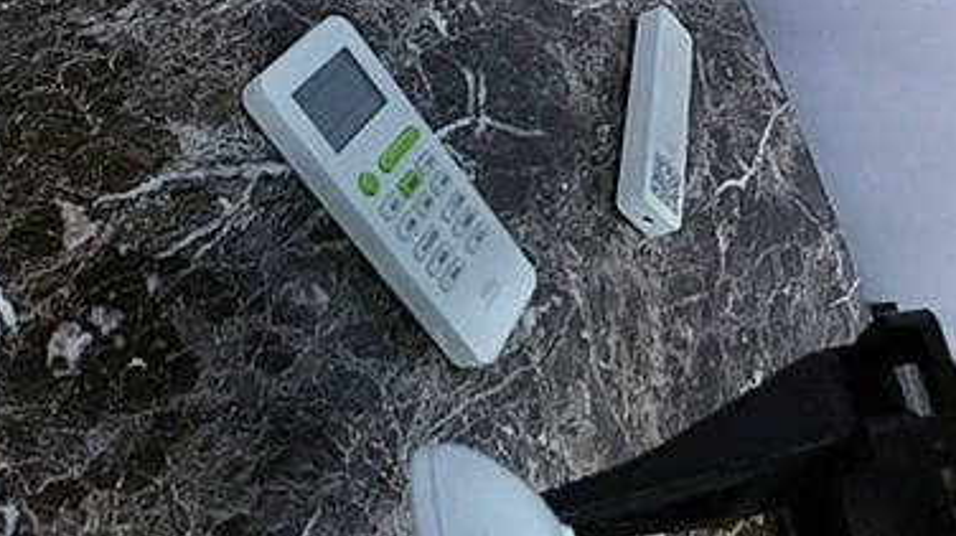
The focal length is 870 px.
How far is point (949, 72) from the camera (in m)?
0.68
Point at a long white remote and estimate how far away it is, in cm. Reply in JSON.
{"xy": [326, 102], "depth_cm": 29.8}
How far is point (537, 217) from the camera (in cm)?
39.9
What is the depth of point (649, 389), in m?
0.44
